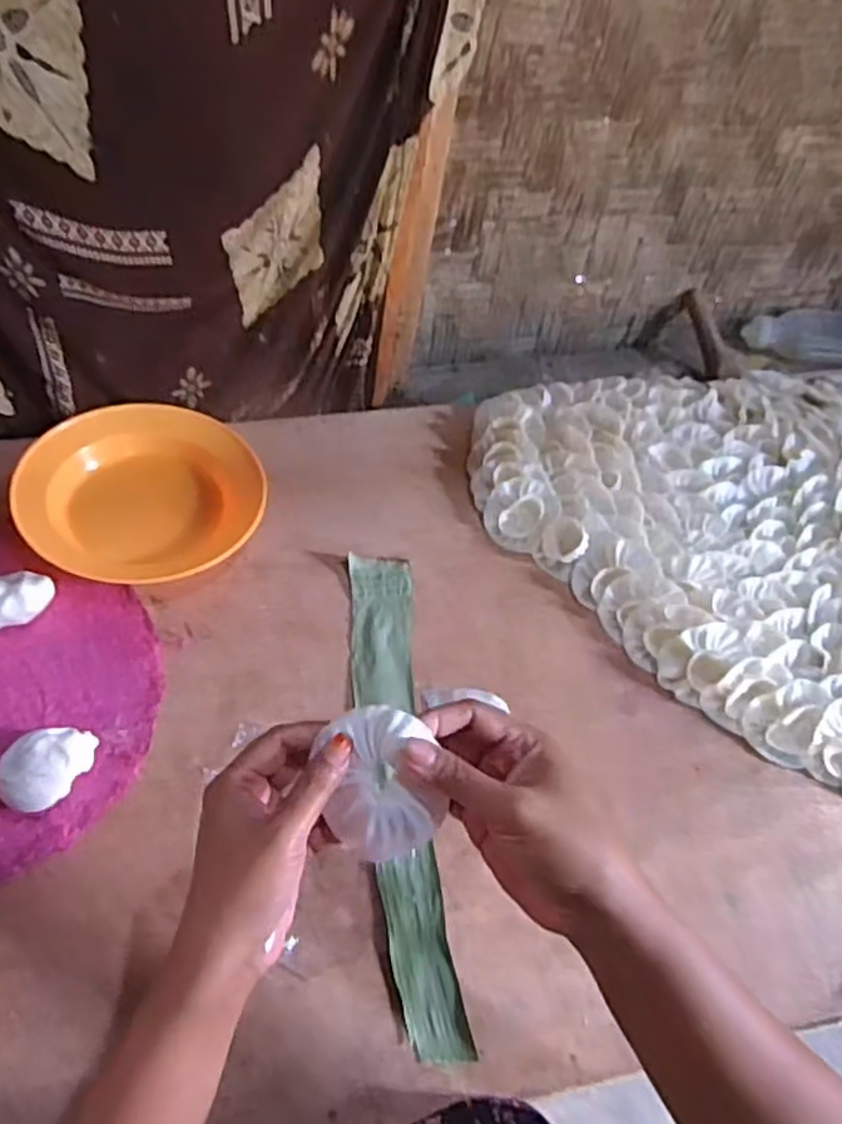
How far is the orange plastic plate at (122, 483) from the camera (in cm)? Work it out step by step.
Edge pixels: (7, 494), (268, 494)
Physical span ≈ 24.2 cm
Span in pixels = 268 - 7 = 261 px
Focal length ≈ 780 px
Distance from the camera = focal length · physical span / span in pixels = 780 · 24.2 / 261 = 72.3 cm
